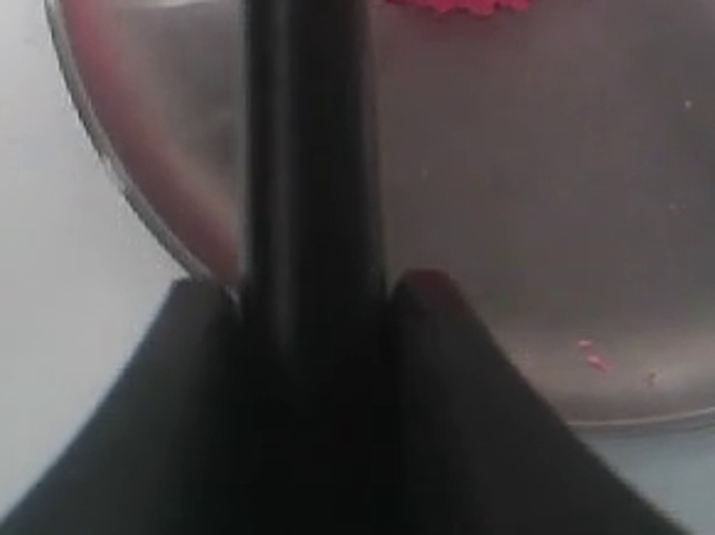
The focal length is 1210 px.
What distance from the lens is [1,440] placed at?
0.310 m

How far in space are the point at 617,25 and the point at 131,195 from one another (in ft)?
0.449

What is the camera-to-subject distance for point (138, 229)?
0.319 meters

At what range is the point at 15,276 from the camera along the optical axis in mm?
316

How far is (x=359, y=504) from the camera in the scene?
0.362 feet

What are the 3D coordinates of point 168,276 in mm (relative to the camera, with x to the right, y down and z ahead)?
(-49, 2, 317)

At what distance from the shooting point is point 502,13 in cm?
32.3

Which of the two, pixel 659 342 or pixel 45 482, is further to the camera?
pixel 659 342

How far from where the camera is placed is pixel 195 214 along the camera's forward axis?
31.0cm

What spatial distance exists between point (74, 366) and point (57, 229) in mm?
36

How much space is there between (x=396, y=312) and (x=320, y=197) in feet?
0.050

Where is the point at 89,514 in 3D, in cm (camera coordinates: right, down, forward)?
(-1.8, 1.6, 8.3)

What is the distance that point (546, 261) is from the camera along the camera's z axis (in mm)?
313

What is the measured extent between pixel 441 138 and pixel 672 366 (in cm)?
8.0

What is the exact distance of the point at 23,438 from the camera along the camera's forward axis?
310mm

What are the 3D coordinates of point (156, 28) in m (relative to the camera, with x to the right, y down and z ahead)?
(-0.054, -0.064, 0.319)

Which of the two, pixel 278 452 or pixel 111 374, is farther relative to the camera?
pixel 111 374

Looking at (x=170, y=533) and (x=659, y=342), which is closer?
(x=170, y=533)

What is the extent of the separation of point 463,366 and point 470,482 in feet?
0.052

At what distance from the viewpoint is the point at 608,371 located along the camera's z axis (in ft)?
1.015

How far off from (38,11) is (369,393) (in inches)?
9.73
